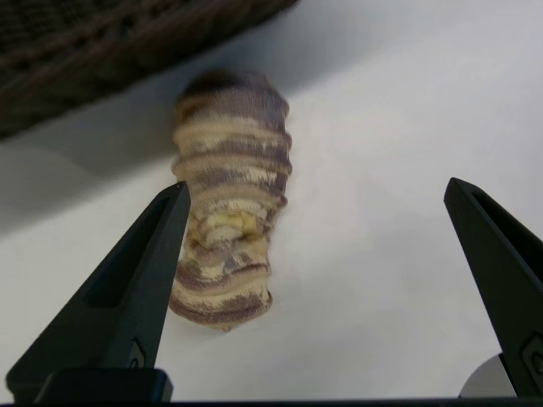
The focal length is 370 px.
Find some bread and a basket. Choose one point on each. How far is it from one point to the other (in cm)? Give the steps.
Bread: at (229, 198), depth ≈ 19.7 cm
Basket: at (39, 56), depth ≈ 13.5 cm
Gap across the image ≈ 7.9 cm
Depth gap = 19.7 - 13.5 = 6.2 cm
Straight-line distance = √(gap across the image² + depth gap²) = √(7.9² + 6.2²) = 10.0 cm
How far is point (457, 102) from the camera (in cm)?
26.5
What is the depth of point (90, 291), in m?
0.08
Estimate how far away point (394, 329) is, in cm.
24.4
